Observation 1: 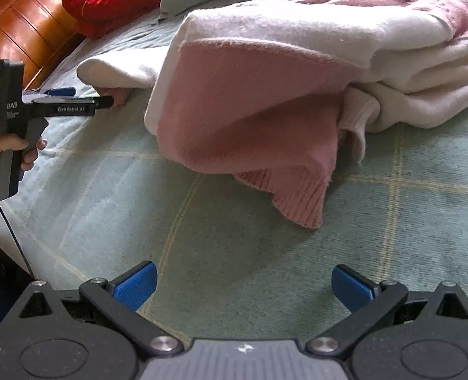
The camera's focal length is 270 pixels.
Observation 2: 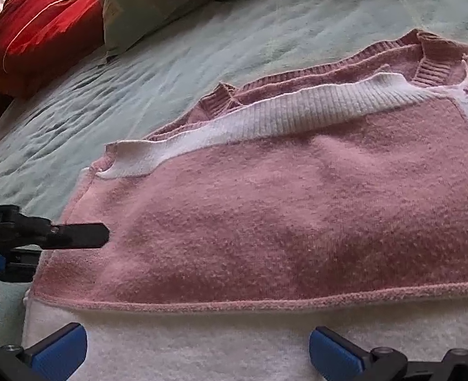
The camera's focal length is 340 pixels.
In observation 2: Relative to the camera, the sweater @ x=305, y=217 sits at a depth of 17.9 cm.
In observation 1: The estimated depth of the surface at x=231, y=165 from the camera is 16.0 cm.
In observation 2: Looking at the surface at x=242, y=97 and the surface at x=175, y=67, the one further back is the surface at x=175, y=67.
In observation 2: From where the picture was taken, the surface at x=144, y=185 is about 26.4 cm away.
